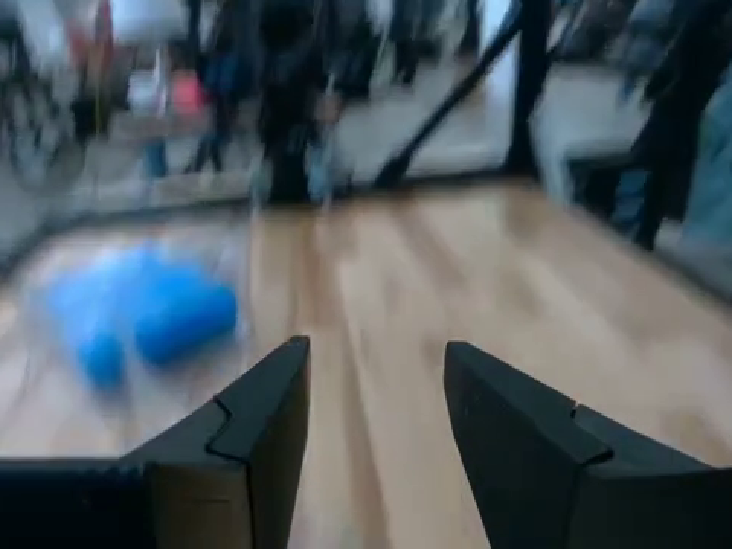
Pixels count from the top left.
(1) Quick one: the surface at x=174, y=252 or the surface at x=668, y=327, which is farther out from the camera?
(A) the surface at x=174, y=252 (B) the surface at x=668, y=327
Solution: A
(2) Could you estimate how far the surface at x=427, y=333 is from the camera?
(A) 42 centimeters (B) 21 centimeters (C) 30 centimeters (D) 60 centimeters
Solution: A
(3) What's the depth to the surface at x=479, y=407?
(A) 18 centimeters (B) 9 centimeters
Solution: B
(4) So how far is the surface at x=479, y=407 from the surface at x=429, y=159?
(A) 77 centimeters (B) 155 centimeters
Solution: A
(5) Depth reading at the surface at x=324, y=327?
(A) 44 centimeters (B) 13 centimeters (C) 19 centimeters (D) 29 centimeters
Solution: A
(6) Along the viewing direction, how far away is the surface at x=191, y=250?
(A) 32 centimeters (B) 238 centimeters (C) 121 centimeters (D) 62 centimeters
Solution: D
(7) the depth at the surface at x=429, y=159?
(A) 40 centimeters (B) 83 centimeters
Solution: B
